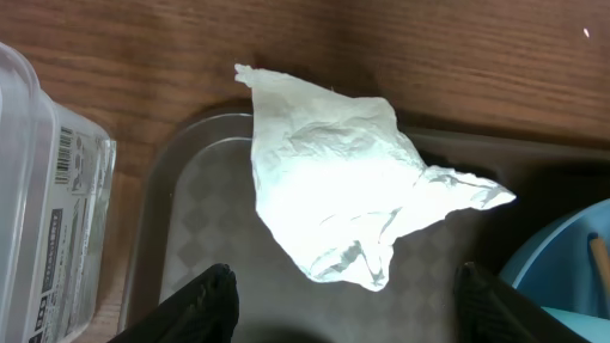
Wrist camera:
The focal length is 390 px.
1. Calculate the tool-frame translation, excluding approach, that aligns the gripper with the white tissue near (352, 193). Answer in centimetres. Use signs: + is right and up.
[0.5, -4.2]
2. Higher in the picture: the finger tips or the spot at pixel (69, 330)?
the finger tips
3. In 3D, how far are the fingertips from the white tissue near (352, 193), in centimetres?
11.3
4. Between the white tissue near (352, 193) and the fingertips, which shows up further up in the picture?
the white tissue near (352, 193)
